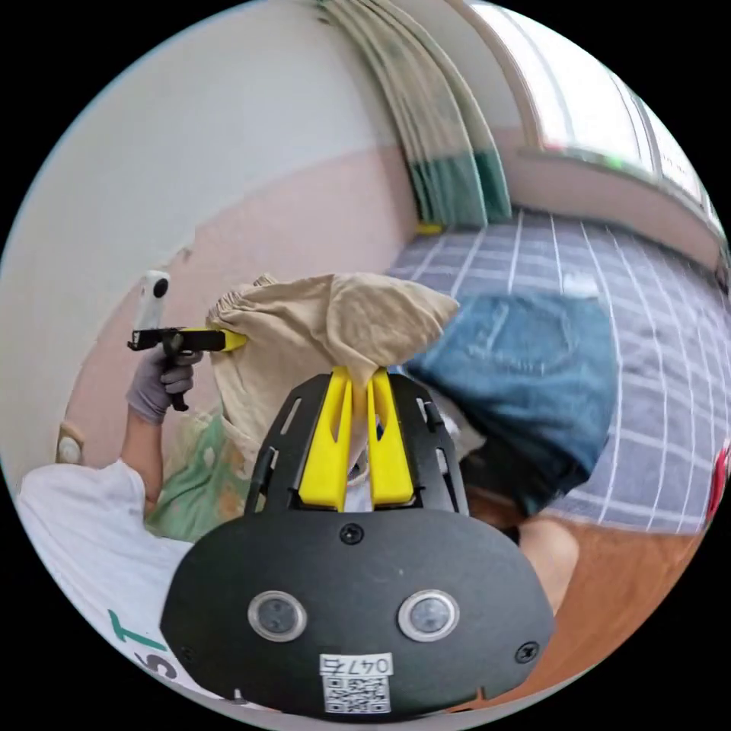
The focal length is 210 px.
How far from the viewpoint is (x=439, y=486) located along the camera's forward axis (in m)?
0.06

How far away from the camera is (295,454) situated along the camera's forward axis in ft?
0.23

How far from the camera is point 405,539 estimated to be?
0.04 meters

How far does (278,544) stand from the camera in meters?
0.04

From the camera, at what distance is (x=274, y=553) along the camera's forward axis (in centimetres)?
3.8

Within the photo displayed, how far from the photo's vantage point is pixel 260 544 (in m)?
0.04

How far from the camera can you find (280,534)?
0.140 feet

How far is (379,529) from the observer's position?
1.78 inches

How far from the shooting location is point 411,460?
69 millimetres
